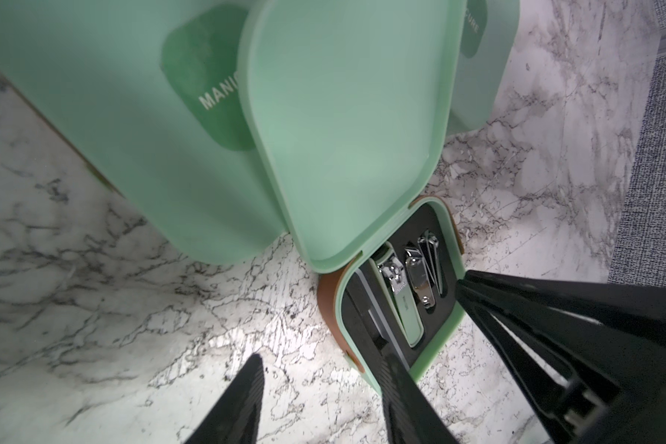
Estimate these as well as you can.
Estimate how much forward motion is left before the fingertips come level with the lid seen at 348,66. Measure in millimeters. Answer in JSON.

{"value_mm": 32}

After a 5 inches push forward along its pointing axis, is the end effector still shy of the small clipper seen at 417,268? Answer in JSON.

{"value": false}

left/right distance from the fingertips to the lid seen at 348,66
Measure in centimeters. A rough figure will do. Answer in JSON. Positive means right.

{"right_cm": 1}

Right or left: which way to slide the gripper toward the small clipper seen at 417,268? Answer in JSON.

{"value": "right"}

